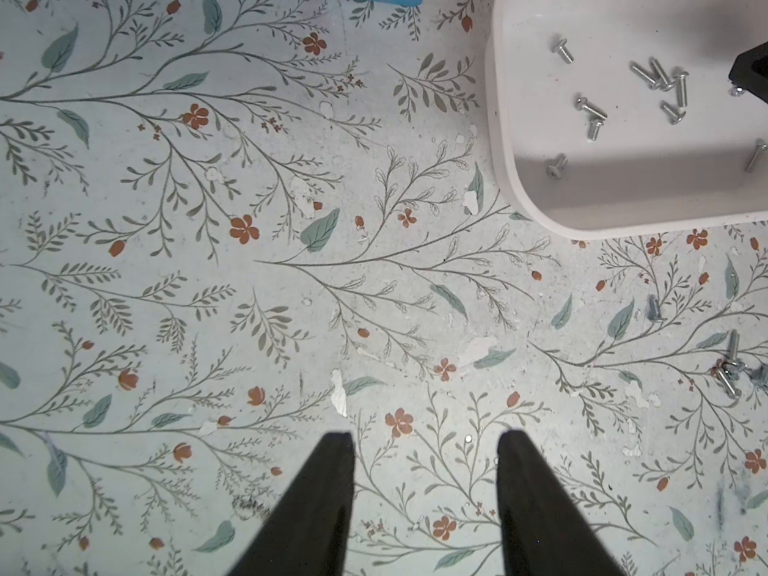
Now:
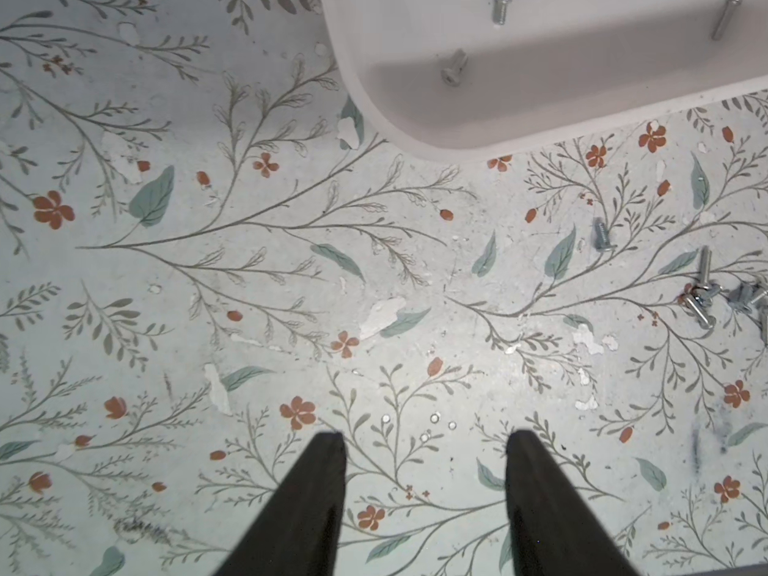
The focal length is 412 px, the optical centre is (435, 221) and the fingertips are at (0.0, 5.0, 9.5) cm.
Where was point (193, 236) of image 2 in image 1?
[344, 264]
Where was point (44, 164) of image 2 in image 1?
[245, 194]
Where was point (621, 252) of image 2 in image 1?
[668, 325]
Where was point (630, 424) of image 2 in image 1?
[666, 475]
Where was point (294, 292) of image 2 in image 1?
[412, 320]
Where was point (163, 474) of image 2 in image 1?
[281, 460]
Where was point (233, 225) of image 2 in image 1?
[375, 260]
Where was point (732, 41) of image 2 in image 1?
[760, 175]
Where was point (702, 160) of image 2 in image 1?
[734, 260]
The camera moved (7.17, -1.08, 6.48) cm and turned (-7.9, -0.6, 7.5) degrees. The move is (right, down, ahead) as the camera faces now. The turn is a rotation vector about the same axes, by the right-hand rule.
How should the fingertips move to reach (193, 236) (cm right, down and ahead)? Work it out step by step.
Match in image 1: (344, 264)
Lens distortion: small
Without the rotation = (344, 264) rotated by (7.9, 0.6, -7.5) degrees = (352, 218)
Shift in x = 352 - 193 = 159 px
Pixels from centre = 352 - 435 = -83 px
Depth = (focal length × move right - pixels from centre × move ahead) / shift = (412 × 7.17 - (-83) × 6.48) / 159 = (2954.04 - (-537.84)) / 159 = 3491.88 / 159 = 22.0 cm
Right of the camera = (x - centre x) × depth / focal length = (193 - 435) × 22.0 / 412 = -12.9 cm
Down from the camera = (y - centre y) × depth / focal length = (236 - 221) × 22.0 / 412 = 0.8 cm
From the fingertips = (right, down, depth) - fingertips = (-12.9, 0.8, 22.0) - (0.0, 5.0, 9.5) = (-12.9, -4.2, 12.5) cm
Between the fingers? no
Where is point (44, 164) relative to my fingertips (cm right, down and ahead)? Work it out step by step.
Match in image 1: (245, 194)
Lens distortion: small
Without the rotation = (245, 194) rotated by (7.9, 0.6, -7.5) degrees = (242, 162)
Shift in x = 242 - 44 = 198 px
Pixels from centre = 242 - 435 = -193 px
Depth = (focal length × move right - pixels from centre × move ahead) / shift = (412 × 7.17 - (-193) × 6.48) / 198 = (2954.04 - (-1250.64)) / 198 = 4204.68 / 198 = 21.2 cm
Right of the camera ≈ -20.2 cm
Down from the camera ≈ -2.7 cm
From the fingertips = (right, down, depth) - fingertips = (-20.2, -2.7, 21.2) - (0.0, 5.0, 9.5) = (-20.2, -7.7, 11.7) cm
Between the fingers? no
